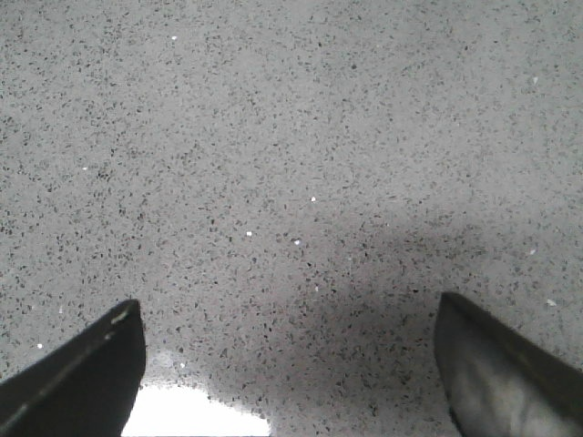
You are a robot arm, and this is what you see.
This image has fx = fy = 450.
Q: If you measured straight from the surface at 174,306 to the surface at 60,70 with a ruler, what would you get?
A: It's about 170 millimeters.
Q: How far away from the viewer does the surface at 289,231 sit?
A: Somewhere near 260 millimeters.
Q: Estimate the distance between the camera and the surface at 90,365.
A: The depth is 82 millimeters.
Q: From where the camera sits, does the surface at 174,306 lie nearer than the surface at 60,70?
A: Yes
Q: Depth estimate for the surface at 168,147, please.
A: 275 millimeters or so.
